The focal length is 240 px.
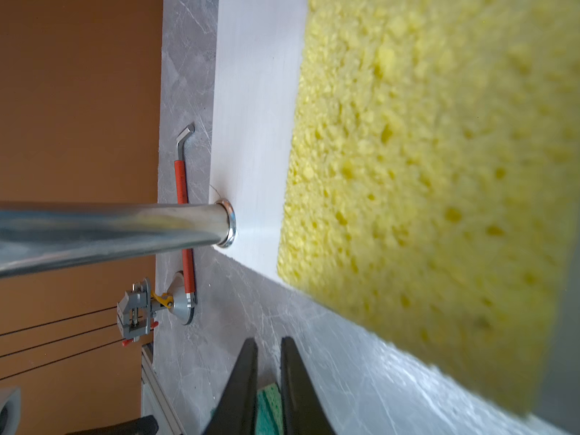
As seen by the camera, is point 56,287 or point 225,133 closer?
point 225,133

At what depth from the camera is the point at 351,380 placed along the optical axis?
0.18m

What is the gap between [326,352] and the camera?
0.627ft

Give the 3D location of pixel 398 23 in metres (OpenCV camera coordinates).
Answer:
(0.029, -0.050, 0.069)

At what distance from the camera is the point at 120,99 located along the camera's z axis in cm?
40.9

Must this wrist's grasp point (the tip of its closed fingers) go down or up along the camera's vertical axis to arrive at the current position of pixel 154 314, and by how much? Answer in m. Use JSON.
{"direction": "down", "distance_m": 0.081}

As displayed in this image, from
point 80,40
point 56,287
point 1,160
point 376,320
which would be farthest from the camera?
point 56,287

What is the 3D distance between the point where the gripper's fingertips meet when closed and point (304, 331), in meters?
0.12

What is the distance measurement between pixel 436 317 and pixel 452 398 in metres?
0.11

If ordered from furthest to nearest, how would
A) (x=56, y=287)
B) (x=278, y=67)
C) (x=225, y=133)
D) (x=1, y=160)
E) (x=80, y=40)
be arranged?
1. (x=56, y=287)
2. (x=80, y=40)
3. (x=1, y=160)
4. (x=225, y=133)
5. (x=278, y=67)

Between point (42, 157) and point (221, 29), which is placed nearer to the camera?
point (221, 29)

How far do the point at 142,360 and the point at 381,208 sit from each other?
0.66m

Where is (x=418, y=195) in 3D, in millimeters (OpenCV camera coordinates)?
(34, -5, 67)

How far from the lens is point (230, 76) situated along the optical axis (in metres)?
0.15

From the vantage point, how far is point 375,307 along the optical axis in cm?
7.7

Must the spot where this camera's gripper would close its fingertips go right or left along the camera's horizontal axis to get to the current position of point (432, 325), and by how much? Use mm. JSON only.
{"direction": "right", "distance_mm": 44}

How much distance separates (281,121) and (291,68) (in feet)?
0.07

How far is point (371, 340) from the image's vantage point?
166mm

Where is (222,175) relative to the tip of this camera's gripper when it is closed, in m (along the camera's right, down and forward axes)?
(-0.038, -0.075, 0.065)

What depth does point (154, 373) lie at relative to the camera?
48.1 centimetres

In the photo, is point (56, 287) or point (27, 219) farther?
point (56, 287)

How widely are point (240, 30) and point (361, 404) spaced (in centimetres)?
23.8

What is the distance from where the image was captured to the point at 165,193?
0.41 meters

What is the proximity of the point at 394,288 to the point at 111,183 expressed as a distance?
50.7 cm

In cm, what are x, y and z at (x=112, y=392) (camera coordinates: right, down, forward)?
(-38.6, 35.3, 50.2)

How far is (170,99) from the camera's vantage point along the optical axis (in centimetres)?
38.7

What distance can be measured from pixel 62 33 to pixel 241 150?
444mm
